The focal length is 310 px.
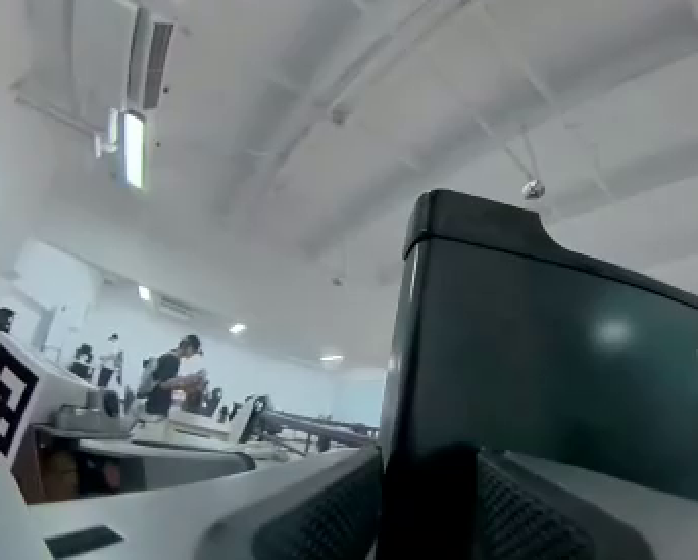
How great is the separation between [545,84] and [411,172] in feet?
5.58

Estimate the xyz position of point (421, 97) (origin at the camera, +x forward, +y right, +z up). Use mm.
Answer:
(2491, 576, 1648)

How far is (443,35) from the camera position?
6.350ft

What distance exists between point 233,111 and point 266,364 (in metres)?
5.76

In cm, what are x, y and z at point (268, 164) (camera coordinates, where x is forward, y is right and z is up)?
(346.9, -93.9, 128.8)

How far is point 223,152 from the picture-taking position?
11.542ft

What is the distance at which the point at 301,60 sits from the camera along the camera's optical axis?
233.4 centimetres

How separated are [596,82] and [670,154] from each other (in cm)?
133.7

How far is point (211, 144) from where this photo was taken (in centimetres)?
343.8

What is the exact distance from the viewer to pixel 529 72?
1859 mm

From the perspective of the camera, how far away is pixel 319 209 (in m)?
4.32

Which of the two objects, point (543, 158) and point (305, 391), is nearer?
point (543, 158)

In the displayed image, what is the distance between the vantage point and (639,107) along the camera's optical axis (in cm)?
174.1

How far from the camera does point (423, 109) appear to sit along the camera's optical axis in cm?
259.8

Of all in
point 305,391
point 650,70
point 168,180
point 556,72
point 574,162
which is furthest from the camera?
point 305,391

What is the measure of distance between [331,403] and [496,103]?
23.070 ft

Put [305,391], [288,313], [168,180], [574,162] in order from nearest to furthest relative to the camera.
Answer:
1. [574,162]
2. [168,180]
3. [288,313]
4. [305,391]

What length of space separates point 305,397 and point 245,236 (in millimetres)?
4121

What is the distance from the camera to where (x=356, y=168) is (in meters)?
3.48

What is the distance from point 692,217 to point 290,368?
8175 millimetres

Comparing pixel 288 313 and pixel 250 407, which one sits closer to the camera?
pixel 250 407

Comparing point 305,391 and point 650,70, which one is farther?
point 305,391

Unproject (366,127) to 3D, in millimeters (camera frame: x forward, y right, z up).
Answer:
(2903, 122, 1496)
